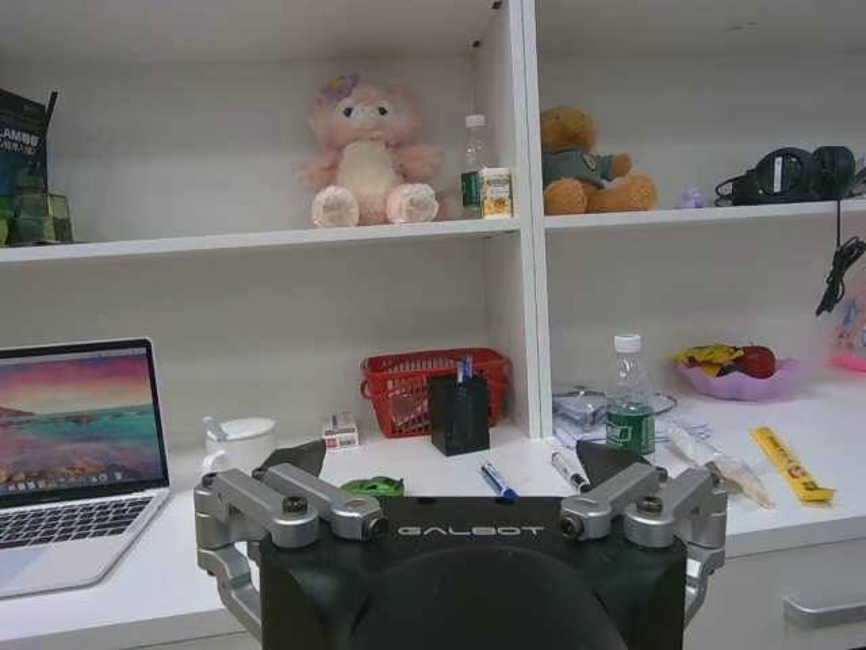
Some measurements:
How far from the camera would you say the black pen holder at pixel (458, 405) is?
Looks like 0.784 metres.
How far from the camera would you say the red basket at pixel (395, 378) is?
Looks like 0.856 metres.
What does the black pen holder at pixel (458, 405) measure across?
0.089 metres wide.
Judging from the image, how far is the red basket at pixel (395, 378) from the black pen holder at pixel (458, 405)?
That's roughly 0.124 metres.
